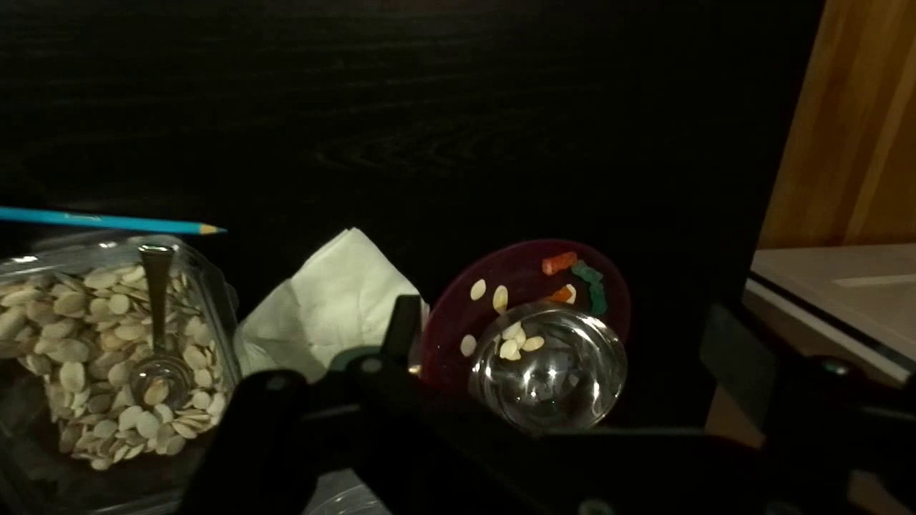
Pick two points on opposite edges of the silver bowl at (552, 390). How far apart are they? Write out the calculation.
True size: about 12.1 cm
Opposite edges: (479, 338), (617, 399)
Size in the image = sqrt((617 - 479)^2 + (399 - 338)^2) = 151 px
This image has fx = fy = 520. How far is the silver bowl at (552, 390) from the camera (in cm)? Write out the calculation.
Distance from the camera = focal length * true size / size in the image = 520 * 12.1 / 151 = 41.7 cm
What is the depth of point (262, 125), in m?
0.317
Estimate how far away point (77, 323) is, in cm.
32.1
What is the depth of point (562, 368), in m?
0.430
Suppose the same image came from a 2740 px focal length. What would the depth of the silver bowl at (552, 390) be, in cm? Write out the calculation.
Distance from the camera = focal length * true size / size in the image = 2740 * 12.1 / 151 = 219.6 cm
